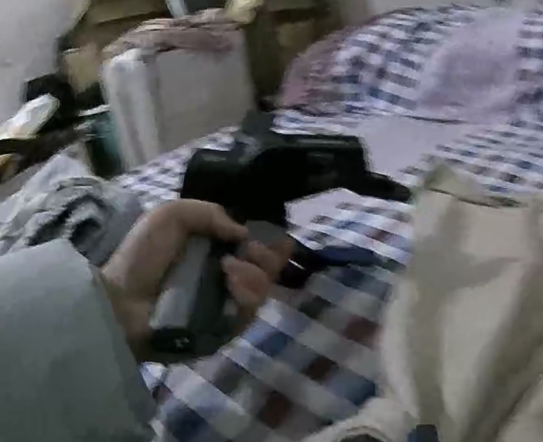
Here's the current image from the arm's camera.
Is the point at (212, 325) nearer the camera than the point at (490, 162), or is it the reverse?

The point at (212, 325)

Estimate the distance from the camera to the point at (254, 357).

35.7 cm

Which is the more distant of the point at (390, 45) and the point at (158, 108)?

The point at (158, 108)

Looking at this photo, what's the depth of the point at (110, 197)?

57.6 cm

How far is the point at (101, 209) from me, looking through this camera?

55.3 cm

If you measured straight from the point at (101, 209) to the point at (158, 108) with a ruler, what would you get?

91.6 cm

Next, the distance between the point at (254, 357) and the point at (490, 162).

49.5 cm

